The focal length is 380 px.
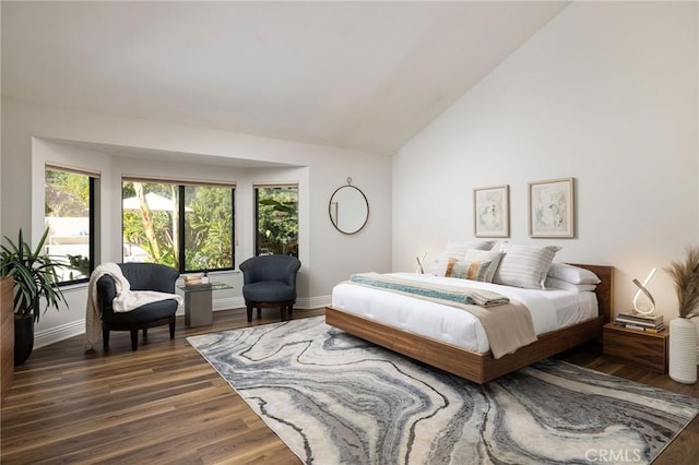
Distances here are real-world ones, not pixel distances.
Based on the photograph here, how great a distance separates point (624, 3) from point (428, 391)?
401 cm

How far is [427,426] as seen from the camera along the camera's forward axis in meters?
2.23

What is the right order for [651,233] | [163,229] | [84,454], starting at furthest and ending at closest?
[163,229] → [651,233] → [84,454]

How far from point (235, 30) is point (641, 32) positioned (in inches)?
147

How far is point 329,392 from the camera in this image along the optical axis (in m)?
2.69

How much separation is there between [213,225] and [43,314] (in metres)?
2.32

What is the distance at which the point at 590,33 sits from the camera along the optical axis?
387 cm

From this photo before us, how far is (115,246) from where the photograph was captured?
4797mm

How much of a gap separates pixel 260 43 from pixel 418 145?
296 cm

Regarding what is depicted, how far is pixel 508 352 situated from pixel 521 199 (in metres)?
2.39

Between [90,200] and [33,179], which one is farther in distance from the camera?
[90,200]

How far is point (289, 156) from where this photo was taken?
5328mm

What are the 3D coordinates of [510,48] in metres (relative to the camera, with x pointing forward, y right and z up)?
(4.53, 1.93, 2.20)

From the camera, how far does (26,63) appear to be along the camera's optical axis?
10.7 feet

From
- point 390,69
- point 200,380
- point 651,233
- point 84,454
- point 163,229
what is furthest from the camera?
point 163,229

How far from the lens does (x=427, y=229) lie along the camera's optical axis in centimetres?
567

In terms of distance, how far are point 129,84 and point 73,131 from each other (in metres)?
0.78

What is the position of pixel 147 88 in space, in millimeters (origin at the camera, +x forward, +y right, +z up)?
(3832, -2042, 1456)

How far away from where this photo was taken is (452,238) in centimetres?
529

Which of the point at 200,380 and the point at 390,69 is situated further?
the point at 390,69

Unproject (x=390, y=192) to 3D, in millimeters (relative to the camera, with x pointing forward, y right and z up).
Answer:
(6332, 686, 668)

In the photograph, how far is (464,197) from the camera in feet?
16.9

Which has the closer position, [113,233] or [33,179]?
[33,179]
